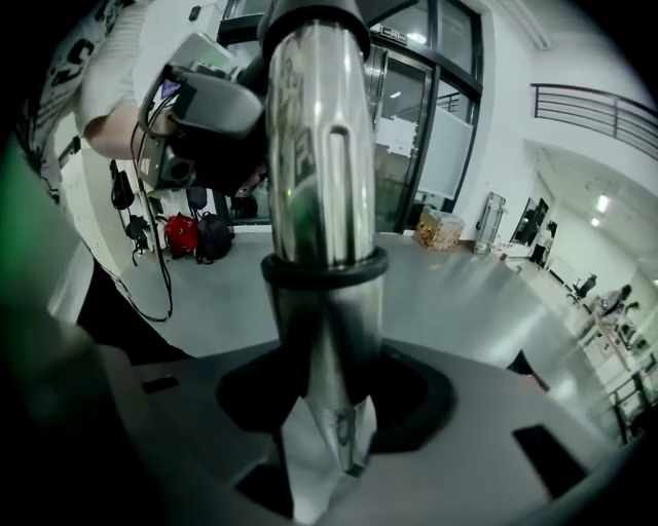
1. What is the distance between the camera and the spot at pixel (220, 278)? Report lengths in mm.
Its depth is about 1166 mm.
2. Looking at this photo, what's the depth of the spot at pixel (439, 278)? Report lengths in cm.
152.9 cm from the camera.
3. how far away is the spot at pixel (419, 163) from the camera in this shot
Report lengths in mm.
Looks like 1737 mm.
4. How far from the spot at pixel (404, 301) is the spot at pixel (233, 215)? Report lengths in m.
2.279 m or so.
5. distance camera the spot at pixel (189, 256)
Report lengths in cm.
It's about 135.3 cm away.
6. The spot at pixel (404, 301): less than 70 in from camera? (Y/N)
Y.
